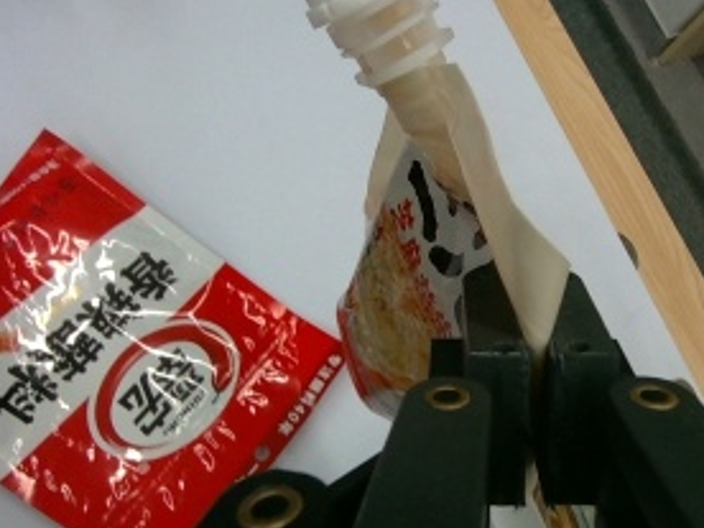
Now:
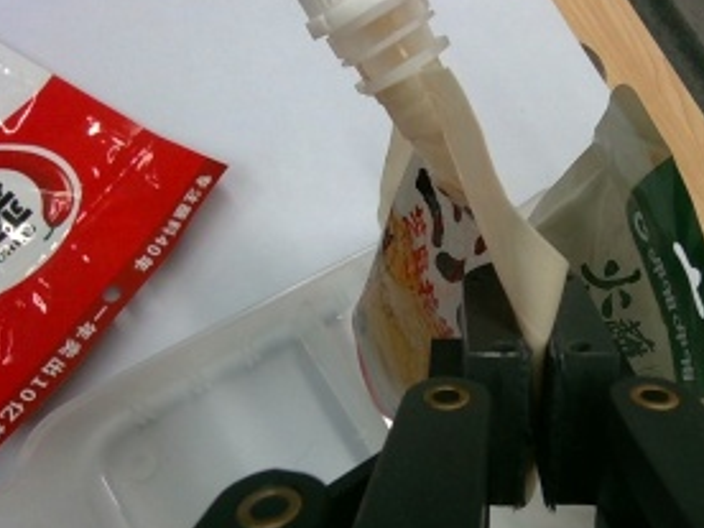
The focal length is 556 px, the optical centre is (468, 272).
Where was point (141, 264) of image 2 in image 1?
[284, 428]
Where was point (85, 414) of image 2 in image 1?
out of view
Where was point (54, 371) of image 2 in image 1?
hidden
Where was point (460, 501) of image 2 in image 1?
on the gripper
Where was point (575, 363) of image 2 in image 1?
on the gripper
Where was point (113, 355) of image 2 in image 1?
hidden
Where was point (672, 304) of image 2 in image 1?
hidden
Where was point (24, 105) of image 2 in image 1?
[203, 288]
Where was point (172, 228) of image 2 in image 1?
[308, 398]
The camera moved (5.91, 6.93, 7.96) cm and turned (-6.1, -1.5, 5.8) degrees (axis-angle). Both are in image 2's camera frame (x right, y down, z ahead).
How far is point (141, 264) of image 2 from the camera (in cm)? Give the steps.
Match in image 1: (284, 428)
Lens distortion: small
Corrected for the turn = (284, 428) rotated by (6.1, 1.5, -5.8) degrees = (318, 381)
Shift in x = 318 - 141 = 177 px
Pixels from centre = 318 - 468 = -150 px
Depth = (focal length × move right - pixels from centre × move ahead) / shift = (556 × 5.91 - (-150) × 7.96) / 177 = (3285.96 - (-1194)) / 177 = 4479.96 / 177 = 25.3 cm
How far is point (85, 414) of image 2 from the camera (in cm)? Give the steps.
Match in image 1: out of view, so can't triangulate
Depth ≈ 23.9 cm
